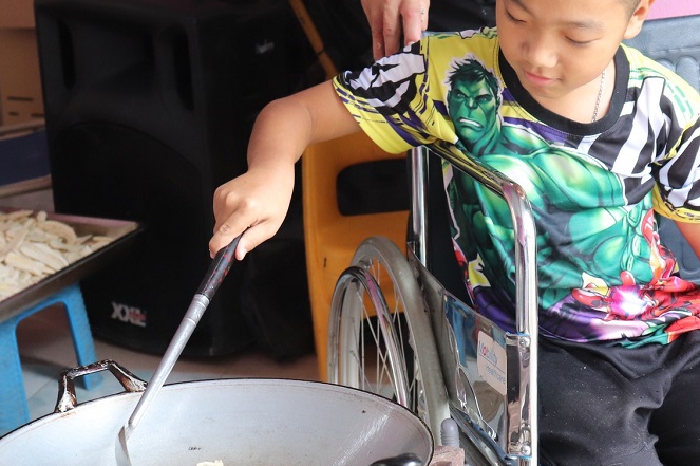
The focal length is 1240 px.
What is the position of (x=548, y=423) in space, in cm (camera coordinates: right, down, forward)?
(22, 21, 138)

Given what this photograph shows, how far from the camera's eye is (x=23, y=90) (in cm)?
439

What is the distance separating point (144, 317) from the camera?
2.76m

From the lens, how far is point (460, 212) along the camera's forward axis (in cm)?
154

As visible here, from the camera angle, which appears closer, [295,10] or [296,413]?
[296,413]

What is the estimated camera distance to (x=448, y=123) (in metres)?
1.49

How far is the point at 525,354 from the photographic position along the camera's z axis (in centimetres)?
128

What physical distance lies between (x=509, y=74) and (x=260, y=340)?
1.34 m

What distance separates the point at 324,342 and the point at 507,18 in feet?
3.60

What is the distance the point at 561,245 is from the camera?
1443 millimetres

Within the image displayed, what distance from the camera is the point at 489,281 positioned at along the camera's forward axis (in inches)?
59.6

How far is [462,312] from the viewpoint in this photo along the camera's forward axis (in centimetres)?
147

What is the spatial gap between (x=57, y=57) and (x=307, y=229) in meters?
0.80

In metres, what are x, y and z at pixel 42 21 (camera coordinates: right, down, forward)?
(-0.65, -0.45, 2.71)

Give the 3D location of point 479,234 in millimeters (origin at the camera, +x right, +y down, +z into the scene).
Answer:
(158, 1, 1504)

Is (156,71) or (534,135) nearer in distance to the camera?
(534,135)

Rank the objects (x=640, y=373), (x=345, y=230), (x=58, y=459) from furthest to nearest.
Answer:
1. (x=345, y=230)
2. (x=640, y=373)
3. (x=58, y=459)

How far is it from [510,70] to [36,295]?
127 centimetres

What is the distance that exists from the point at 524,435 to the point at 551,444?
10 centimetres

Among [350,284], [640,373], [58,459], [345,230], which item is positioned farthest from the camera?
[345,230]

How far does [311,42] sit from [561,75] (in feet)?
4.53

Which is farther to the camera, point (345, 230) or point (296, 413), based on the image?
point (345, 230)

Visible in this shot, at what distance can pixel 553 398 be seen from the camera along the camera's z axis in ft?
4.57
